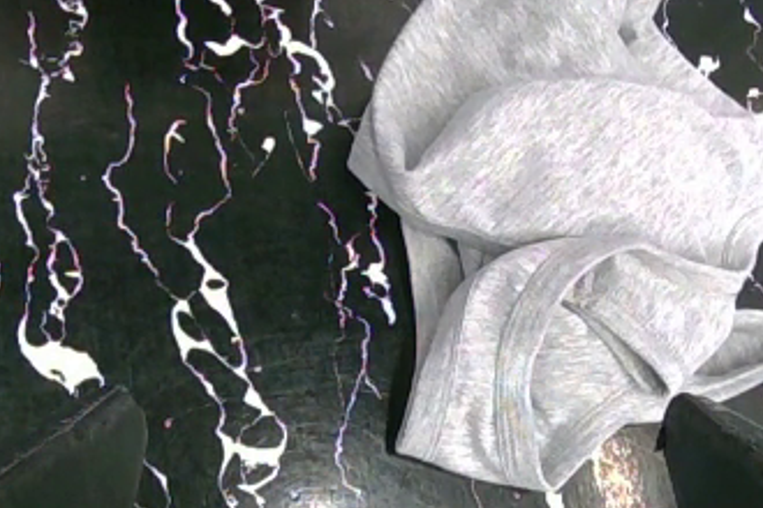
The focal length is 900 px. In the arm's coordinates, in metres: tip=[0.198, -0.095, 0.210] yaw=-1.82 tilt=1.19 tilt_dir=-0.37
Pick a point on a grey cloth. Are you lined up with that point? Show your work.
Grey cloth: at (588, 199)
Where the gripper would land, going straight down: (248, 500)
Offset right in the image: about 0.116 m
Offset up in the image: about 0.116 m
Image right, in the arm's axes = (cos(yaw), sin(yaw)) = (cos(-1.82), sin(-1.82)) = (-0.247, -0.969)
Image up, in the arm's axes = (-sin(yaw), cos(yaw)) = (0.969, -0.247)
Move = offset right * image right + offset up * image up = 0.116 * (-0.247, -0.969) + 0.116 * (0.969, -0.247) = (0.084, -0.141) m
Goal = tip + move = (0.198, -0.095) + (0.084, -0.141) = (0.282, -0.236) m
Distance to move = sqrt(0.084^2 + (-0.141)^2) = 0.164 m
Lined up (within 0.02 m)? 0.164 >= 0.02, so no
